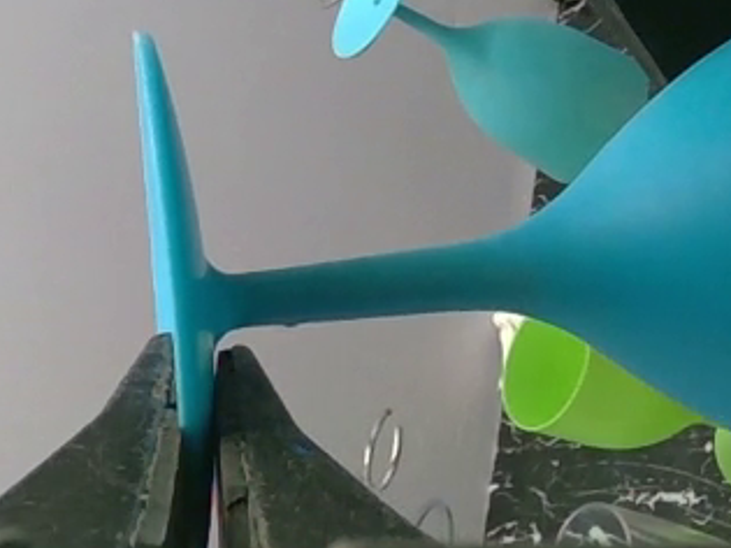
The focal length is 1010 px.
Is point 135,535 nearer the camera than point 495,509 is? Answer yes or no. yes
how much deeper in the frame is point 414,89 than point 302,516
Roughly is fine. approximately 927 millimetres
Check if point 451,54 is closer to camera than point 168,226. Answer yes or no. no
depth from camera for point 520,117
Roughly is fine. approximately 592 millimetres
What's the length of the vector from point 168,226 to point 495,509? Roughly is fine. approximately 833 millimetres
